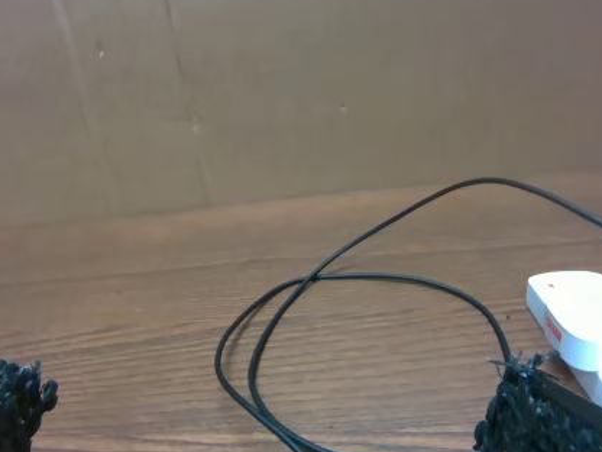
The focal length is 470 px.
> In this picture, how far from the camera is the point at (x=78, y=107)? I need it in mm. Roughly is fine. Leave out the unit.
601
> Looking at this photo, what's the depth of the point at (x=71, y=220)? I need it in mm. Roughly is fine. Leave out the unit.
673
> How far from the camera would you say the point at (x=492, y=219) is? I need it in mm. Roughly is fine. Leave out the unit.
522
